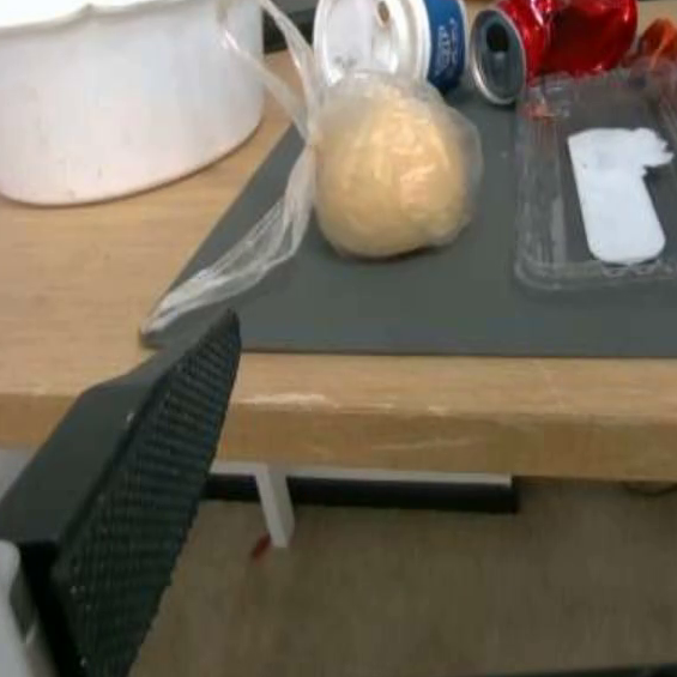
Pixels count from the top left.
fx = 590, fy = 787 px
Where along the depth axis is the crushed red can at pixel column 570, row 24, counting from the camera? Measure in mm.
436 mm
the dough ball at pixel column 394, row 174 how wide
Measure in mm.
77 mm
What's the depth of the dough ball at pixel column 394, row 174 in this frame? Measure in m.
0.272 m
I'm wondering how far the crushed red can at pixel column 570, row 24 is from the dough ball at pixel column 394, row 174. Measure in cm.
22.8 cm
